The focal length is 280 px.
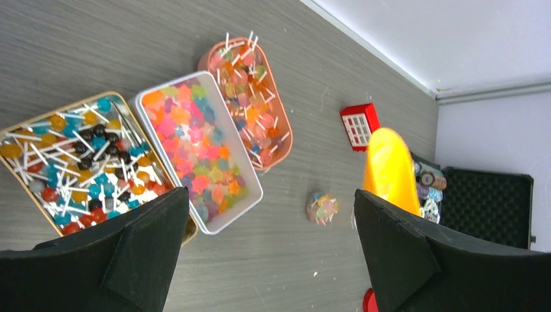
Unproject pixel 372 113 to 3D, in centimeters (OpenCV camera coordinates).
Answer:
(19.6, -9.0, 56.5)

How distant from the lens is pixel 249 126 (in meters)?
0.443

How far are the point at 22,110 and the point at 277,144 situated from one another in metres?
0.316

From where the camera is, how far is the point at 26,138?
26.6cm

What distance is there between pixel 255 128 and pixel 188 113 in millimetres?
119

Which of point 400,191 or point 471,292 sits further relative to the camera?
point 400,191

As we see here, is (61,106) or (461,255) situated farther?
(61,106)

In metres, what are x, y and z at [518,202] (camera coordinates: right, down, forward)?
(0.642, 0.118, 0.733)

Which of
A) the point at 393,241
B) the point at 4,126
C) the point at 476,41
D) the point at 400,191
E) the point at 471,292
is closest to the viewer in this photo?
the point at 471,292

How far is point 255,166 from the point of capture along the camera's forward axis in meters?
0.418

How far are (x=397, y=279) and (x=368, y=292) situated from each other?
660 mm

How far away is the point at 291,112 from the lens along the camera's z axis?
51.3cm

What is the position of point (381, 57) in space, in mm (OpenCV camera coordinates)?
(268, -253, 704)

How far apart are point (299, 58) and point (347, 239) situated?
15.65 inches

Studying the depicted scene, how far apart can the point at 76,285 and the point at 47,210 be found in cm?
28.4

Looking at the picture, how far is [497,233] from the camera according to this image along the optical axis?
0.742 meters

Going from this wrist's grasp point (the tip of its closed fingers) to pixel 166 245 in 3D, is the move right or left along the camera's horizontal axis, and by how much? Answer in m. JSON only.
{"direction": "left", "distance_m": 0.043}

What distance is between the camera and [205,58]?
1.215 ft

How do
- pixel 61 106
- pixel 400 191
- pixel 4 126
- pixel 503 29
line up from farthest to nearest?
pixel 503 29, pixel 61 106, pixel 4 126, pixel 400 191

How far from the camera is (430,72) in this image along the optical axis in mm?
798

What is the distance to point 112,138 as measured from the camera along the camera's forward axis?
318 millimetres

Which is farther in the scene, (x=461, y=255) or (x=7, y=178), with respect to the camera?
(x=7, y=178)

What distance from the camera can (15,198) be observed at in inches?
10.93

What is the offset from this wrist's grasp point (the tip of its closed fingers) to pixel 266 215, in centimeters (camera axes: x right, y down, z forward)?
(-1.2, 8.0, 33.0)

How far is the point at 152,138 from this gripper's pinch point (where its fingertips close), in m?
0.214

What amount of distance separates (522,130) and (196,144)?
89.7 centimetres

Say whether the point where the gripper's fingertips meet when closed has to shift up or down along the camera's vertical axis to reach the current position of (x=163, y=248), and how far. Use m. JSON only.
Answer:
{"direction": "down", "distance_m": 0.019}
